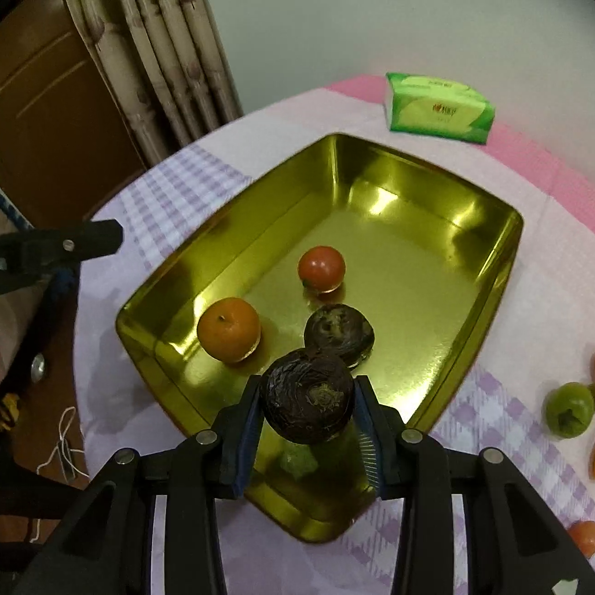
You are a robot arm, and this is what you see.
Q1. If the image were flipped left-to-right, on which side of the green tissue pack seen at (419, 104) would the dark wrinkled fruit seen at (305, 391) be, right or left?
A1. Right.

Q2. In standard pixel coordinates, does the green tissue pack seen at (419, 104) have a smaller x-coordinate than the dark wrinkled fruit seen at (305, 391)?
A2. No.

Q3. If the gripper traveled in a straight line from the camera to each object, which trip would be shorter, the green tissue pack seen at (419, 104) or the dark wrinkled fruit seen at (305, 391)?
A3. The dark wrinkled fruit.

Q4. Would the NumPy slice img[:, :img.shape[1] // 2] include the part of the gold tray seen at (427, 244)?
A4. No.

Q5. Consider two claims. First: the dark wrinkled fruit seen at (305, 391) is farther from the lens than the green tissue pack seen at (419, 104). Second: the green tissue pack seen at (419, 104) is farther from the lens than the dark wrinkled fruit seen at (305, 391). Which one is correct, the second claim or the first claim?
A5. The second claim.

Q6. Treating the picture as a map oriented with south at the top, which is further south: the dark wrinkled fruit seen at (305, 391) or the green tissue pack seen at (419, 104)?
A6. The green tissue pack.

